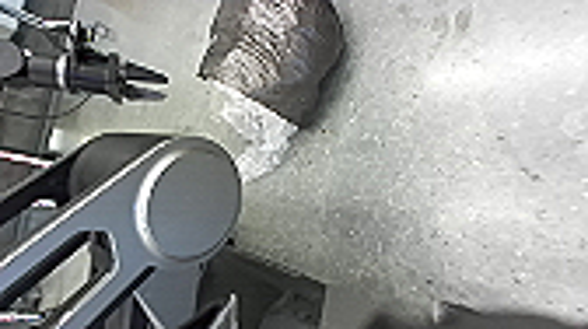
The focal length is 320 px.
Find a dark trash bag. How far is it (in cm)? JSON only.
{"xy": [278, 36], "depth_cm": 59.7}
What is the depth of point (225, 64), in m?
0.616
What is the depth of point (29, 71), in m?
0.518
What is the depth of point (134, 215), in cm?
26.9
